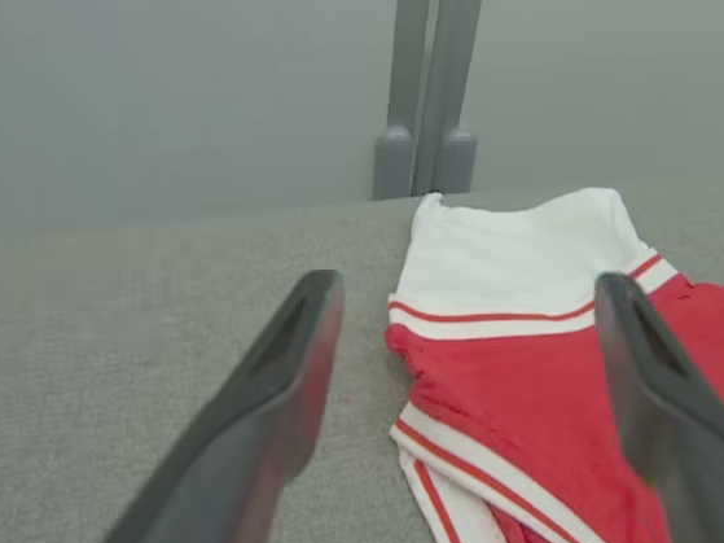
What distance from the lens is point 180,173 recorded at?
2.135 feet

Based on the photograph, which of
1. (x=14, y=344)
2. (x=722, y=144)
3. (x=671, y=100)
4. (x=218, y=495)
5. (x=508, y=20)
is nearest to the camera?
(x=218, y=495)

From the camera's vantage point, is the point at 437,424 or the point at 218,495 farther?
the point at 437,424

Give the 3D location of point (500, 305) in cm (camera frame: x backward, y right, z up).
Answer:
(-28.6, 6.4, -1.6)

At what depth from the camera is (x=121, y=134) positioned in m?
0.611

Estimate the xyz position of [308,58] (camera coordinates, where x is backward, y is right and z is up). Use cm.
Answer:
(-59.5, -4.8, 19.8)

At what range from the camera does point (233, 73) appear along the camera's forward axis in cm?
59.0

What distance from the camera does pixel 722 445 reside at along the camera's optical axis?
0.068 meters

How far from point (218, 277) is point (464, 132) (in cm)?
43.4

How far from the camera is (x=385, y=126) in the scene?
0.665m

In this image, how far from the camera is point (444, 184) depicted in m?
0.719

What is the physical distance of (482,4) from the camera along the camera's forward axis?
584 mm

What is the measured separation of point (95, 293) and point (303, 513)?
149 mm

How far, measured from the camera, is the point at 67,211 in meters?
0.654

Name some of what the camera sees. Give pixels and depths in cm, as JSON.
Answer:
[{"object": "grey post", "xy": [443, 8], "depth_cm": 58.2}]

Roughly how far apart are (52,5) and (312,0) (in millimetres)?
204

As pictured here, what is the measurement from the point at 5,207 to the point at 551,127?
56.3cm

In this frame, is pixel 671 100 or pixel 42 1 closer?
pixel 42 1
